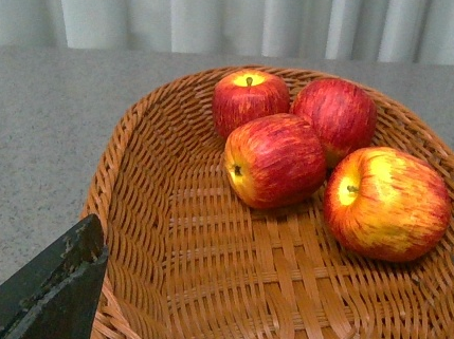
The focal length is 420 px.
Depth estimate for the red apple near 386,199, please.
9.3 in.

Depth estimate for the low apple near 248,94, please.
13.3 in.

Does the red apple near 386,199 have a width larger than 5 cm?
Yep.

